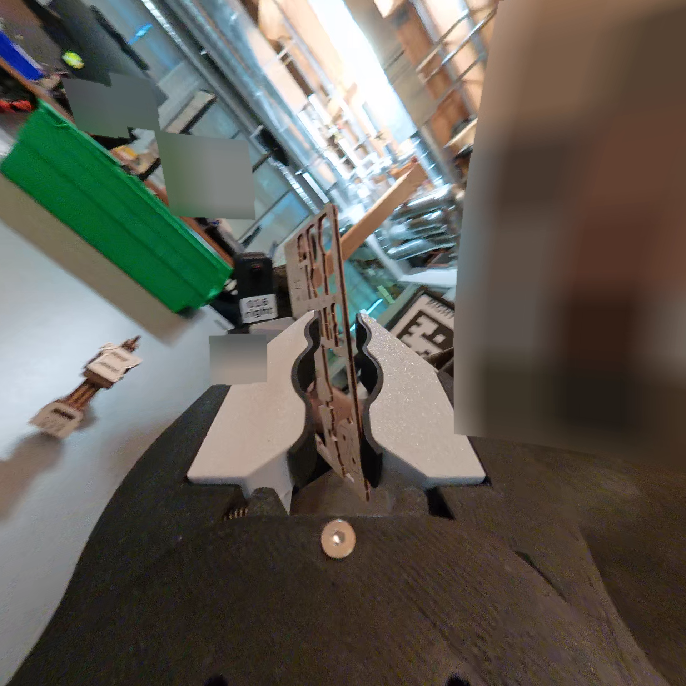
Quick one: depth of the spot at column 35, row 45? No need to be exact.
236 cm
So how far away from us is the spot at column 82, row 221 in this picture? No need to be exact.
40 cm
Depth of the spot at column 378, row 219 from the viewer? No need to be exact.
303 cm
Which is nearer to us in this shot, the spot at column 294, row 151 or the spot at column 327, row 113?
The spot at column 327, row 113
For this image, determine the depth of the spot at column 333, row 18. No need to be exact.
216 cm
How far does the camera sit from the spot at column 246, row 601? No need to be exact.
4 cm
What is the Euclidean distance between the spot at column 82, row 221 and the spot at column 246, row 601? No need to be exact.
53 cm
